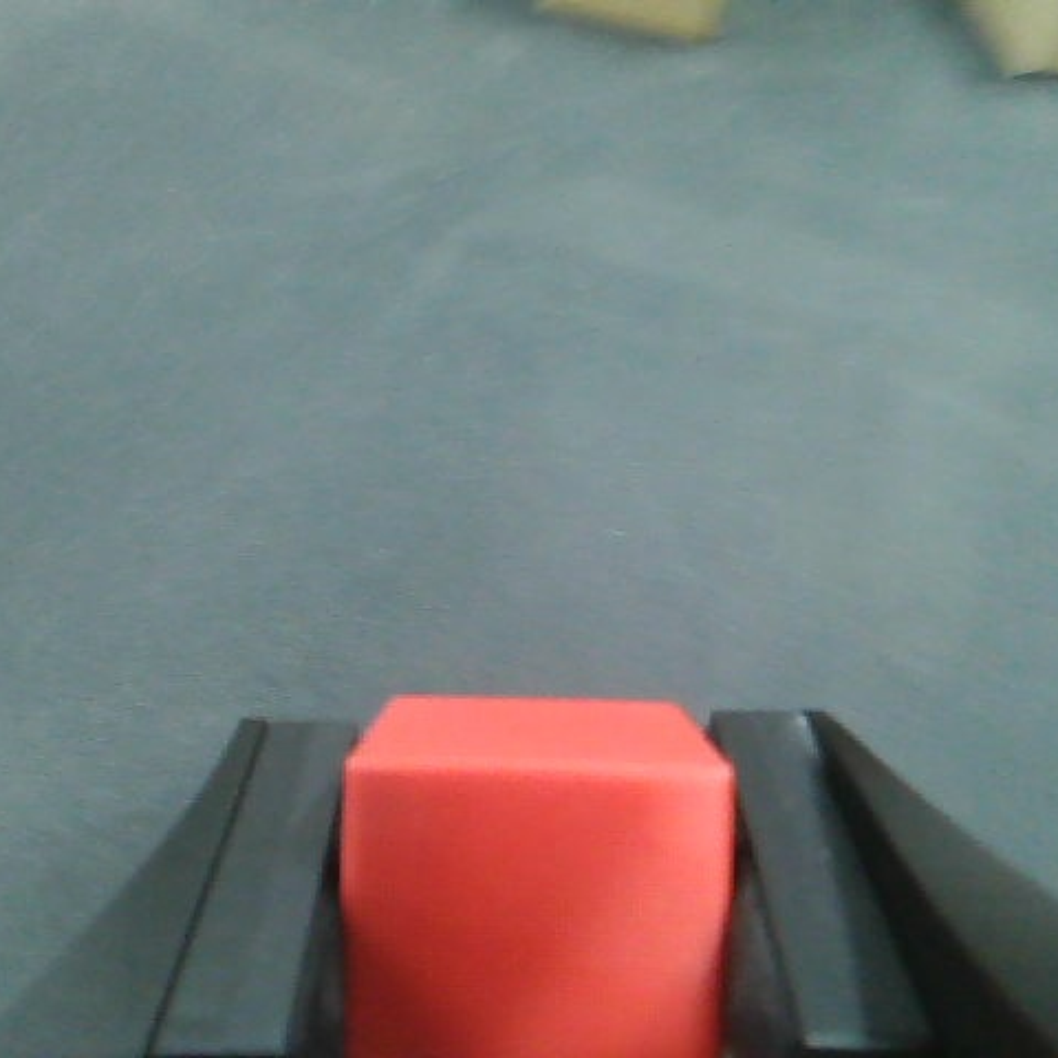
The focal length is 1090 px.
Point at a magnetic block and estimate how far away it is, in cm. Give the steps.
Position in the image: (536, 854)
Endpoints: (342, 877), (730, 877)
Apparent size = 730 - 342 = 388 px
Real size: about 3.3 cm
Distance = focal length * real size / apparent size = 1090 * 3.3 / 388 = 9.3 cm
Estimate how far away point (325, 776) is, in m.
0.10
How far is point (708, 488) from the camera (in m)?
0.45
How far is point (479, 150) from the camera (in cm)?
58.6
